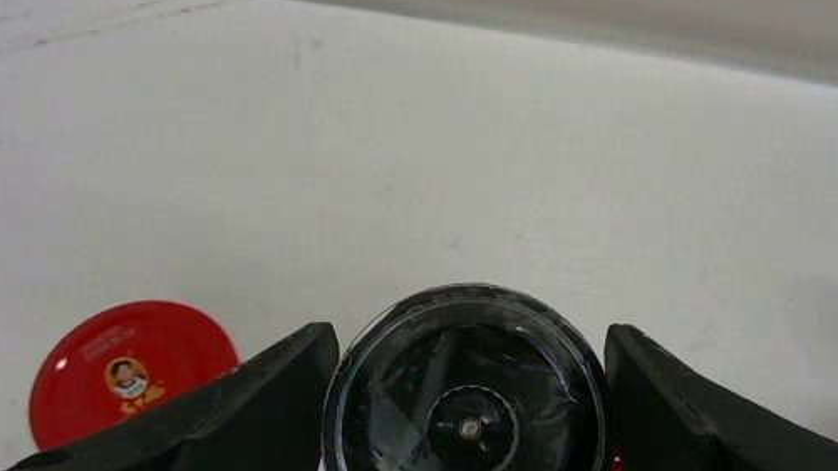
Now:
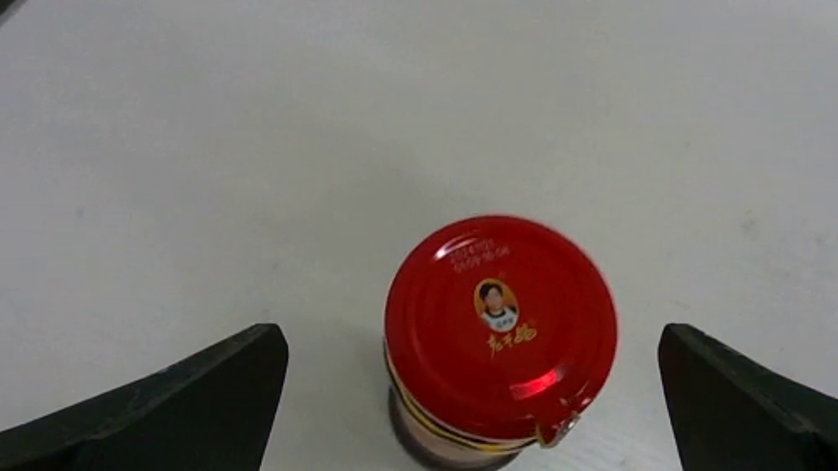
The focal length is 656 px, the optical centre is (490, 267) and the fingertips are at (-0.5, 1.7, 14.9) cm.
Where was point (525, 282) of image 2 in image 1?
[153, 351]
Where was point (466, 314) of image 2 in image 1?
[100, 392]
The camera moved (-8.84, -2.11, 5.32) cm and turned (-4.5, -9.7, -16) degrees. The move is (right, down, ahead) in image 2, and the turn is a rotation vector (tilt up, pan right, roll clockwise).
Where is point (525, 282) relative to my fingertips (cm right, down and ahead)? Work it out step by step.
Match in image 1: (153, 351)
Lens distortion: small
Without the rotation = (153, 351) rotated by (4.5, 9.7, 16) degrees = (280, 221)
Shift in x = 280 - 525 = -245 px
Pixels from centre = 280 - 490 = -210 px
Depth = (focal length × move right - pixels from centre × move ahead) / shift = (656 × (-8.84) - (-210) × 5.32) / (-245) = (-5799.04 - (-1117.2)) / (-245) = -4681.84 / (-245) = 19.1 cm
Right of the camera = (x - centre x) × depth / focal length = (525 - 490) × 19.1 / 656 = 1.0 cm
Down from the camera = (y - centre y) × depth / focal length = (282 - 267) × 19.1 / 656 = 0.4 cm
Offset = (right, down, depth) - fingertips = (1.0, 0.4, 19.1) - (-0.5, 1.7, 14.9) = (1.5, -1.3, 4.2) cm
Between the fingers? no
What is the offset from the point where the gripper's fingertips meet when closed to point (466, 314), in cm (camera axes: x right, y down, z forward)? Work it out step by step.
Match in image 1: (100, 392)
Lens distortion: small
Without the rotation = (100, 392) rotated by (4.5, 9.7, 16) degrees = (228, 244)
Shift in x = 228 - 466 = -238 px
Pixels from centre = 228 - 490 = -262 px
Depth = (focal length × move right - pixels from centre × move ahead) / shift = (656 × (-8.84) - (-262) × 5.32) / (-238) = (-5799.04 - (-1393.84)) / (-238) = -4405.2 / (-238) = 18.5 cm
Right of the camera = (x - centre x) × depth / focal length = (466 - 490) × 18.5 / 656 = -0.7 cm
Down from the camera = (y - centre y) × depth / focal length = (314 - 267) × 18.5 / 656 = 1.3 cm
Offset = (right, down, depth) - fingertips = (-0.7, 1.3, 18.5) - (-0.5, 1.7, 14.9) = (-0.2, -0.4, 3.6) cm
Between the fingers? no
